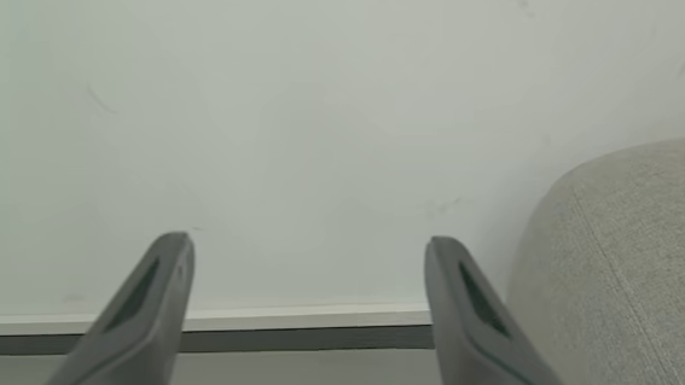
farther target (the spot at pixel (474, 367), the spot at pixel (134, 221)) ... the spot at pixel (134, 221)
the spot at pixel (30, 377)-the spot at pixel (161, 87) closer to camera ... the spot at pixel (161, 87)
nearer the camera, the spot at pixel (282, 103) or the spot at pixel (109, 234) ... the spot at pixel (282, 103)
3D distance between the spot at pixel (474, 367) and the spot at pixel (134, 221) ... 27 in
